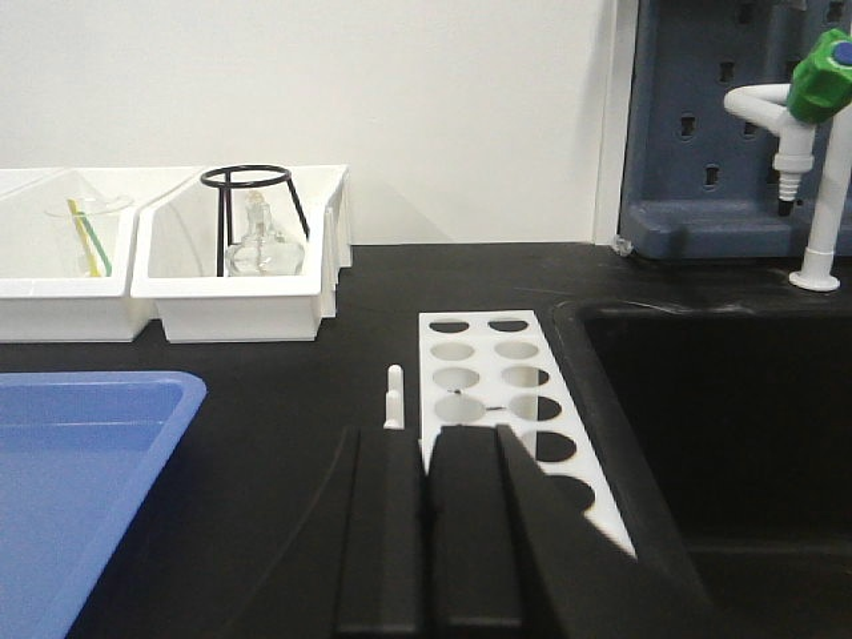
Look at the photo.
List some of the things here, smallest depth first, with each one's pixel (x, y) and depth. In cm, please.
- white tube rack: [487, 369]; 32.3 cm
- blue plastic tray: [80, 453]; 42.4 cm
- white faucet: [762, 105]; 50.3 cm
- white plastic bin: [41, 298]; 54.2 cm
- white plastic bin: [176, 258]; 59.7 cm
- black sink: [740, 420]; 63.9 cm
- blue pegboard: [700, 181]; 74.2 cm

